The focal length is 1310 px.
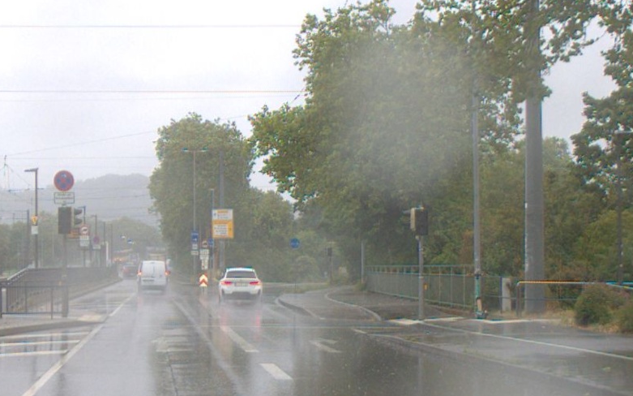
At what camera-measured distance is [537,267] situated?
114 feet

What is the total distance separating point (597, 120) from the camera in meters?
46.5

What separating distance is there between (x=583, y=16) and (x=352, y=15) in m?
50.5

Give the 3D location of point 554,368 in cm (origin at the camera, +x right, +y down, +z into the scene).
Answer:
(334, 230, 1867)

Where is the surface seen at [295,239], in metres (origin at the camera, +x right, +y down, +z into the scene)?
(-1.22, 2.29, 74.83)

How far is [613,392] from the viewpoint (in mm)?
16040

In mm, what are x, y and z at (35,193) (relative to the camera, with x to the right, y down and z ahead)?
(-8091, -140, 37261)

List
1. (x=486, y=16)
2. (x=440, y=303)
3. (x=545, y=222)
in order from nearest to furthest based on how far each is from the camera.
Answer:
1. (x=486, y=16)
2. (x=545, y=222)
3. (x=440, y=303)

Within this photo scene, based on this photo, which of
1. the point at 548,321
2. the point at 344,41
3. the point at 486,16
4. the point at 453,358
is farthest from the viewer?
the point at 344,41

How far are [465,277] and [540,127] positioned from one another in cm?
675

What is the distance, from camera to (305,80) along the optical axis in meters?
69.9

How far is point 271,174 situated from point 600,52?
164 ft

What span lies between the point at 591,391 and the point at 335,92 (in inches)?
1951

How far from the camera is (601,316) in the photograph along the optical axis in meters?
28.8

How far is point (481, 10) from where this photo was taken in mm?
19988

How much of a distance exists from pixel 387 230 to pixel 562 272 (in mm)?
31052

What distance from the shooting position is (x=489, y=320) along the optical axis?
1297 inches

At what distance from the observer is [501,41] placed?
61.7 feet

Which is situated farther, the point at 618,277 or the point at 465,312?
the point at 465,312

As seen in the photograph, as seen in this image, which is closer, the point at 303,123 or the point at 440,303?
the point at 440,303

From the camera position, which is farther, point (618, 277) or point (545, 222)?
point (545, 222)

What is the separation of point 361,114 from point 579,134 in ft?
68.9

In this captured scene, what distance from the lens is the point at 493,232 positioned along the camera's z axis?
129 ft
